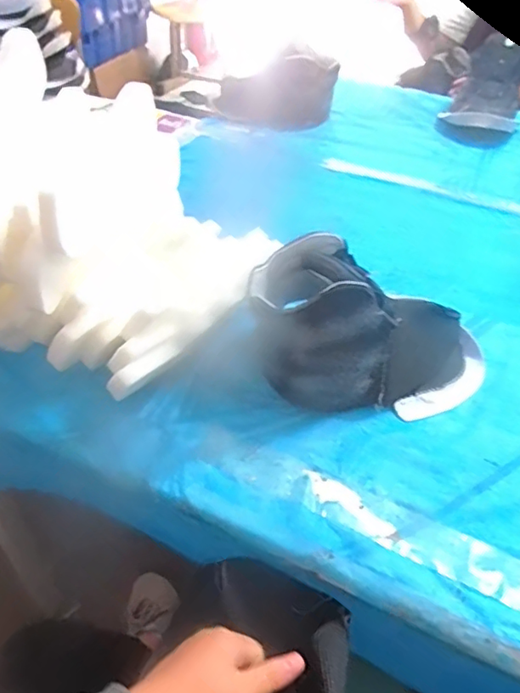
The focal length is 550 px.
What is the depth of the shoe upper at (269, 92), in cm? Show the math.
Edge pixels: (220, 83), (336, 83)
Actual size: about 25.0 cm
Size in pixels = 336 - 220 = 116 px
Depth = focal length * actual size / size in pixels = 550 * 25.0 / 116 = 118.5 cm
